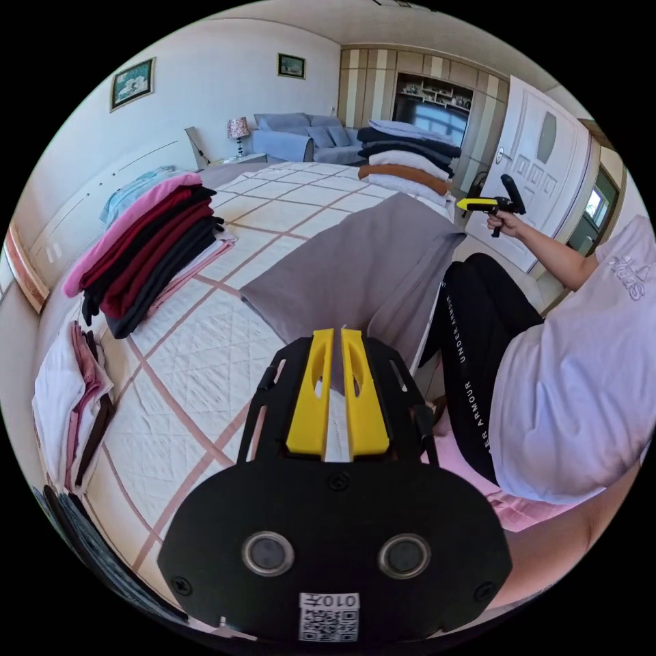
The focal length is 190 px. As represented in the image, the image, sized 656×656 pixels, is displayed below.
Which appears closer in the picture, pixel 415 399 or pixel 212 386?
pixel 415 399

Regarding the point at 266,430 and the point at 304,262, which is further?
the point at 304,262

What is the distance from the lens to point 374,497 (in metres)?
0.042

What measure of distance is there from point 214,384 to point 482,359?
489 mm

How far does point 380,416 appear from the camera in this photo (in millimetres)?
71

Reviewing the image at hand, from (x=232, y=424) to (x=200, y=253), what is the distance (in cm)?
34.8

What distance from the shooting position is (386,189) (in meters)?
0.637

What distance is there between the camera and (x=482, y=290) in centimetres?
42.2

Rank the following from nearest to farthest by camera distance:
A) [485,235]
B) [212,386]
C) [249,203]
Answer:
[212,386] → [249,203] → [485,235]

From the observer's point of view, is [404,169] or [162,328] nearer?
[162,328]

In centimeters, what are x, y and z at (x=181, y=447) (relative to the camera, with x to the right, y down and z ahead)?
(-18.9, 14.2, 17.2)

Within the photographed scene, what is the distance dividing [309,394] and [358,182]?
924 mm

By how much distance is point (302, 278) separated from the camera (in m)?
0.300

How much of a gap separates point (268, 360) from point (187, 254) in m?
0.290

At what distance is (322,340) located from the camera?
111 millimetres

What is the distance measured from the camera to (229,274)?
1.086 ft

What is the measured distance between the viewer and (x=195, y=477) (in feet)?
0.508

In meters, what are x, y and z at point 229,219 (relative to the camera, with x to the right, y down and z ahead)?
(-0.307, -0.351, 0.471)

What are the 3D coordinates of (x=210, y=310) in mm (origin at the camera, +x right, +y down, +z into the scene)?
(-201, -42, 284)

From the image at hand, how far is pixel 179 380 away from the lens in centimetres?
21.8

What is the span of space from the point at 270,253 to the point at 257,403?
1.190 ft

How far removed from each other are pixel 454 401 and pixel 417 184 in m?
0.774

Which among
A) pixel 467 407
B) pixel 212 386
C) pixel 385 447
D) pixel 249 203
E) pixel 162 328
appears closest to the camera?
pixel 385 447
